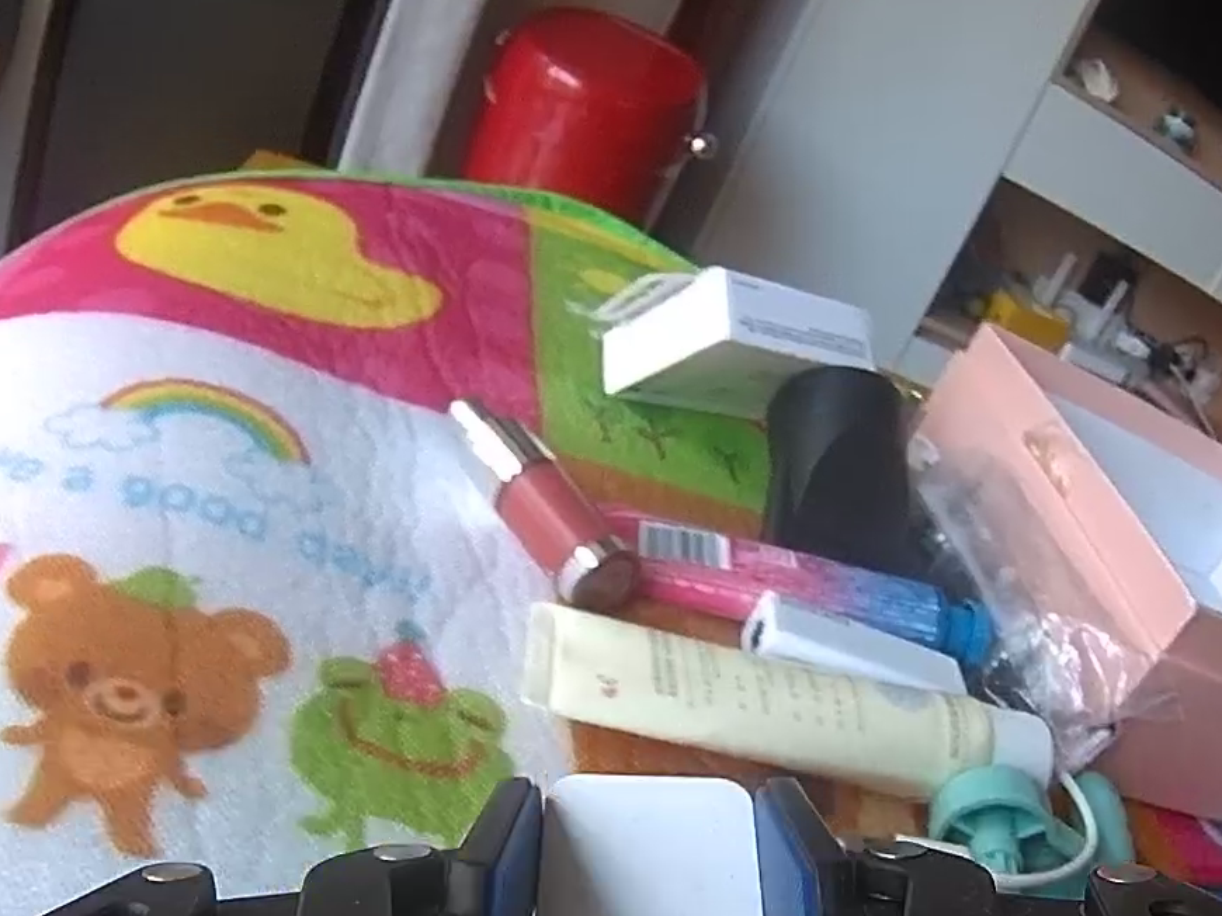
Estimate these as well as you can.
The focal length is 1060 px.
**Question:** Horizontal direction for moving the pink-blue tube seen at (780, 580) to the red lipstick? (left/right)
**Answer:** left

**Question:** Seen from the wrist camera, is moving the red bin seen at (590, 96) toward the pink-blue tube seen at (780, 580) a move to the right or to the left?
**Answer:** right

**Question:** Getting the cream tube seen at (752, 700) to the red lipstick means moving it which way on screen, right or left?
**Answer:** left

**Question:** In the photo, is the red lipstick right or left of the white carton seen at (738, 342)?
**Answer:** left

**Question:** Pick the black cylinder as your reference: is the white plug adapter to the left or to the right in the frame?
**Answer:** left

